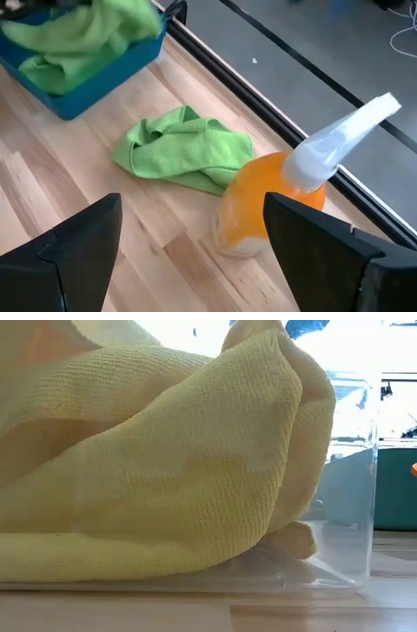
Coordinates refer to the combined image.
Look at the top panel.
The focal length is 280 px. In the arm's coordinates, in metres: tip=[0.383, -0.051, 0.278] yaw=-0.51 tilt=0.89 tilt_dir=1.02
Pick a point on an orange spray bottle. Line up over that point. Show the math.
Orange spray bottle: at (250, 192)
Going straight down, the gripper lands at: (167, 285)
Gap right in the picture ≈ 0.067 m
Gap up in the picture ≈ 0.061 m
Picture right, in the arm's axes = (cos(yaw), sin(yaw)) = (cos(-0.51), sin(-0.51)) = (0.873, -0.488)
Picture up, in the arm's axes = (-sin(yaw), cos(yaw)) = (0.488, 0.873)
Move = gap right × picture right + gap up × picture up = 0.067 × (0.873, -0.488) + 0.061 × (0.488, 0.873) = (0.088, 0.021) m
New position = tip + move = (0.383, -0.051) + (0.088, 0.021) = (0.471, -0.030) m
Distance to move = √(0.088² + 0.021²) = 0.090 m
Lined up to begin with (within 0.02 m)? 0.090 ≥ 0.02, so no
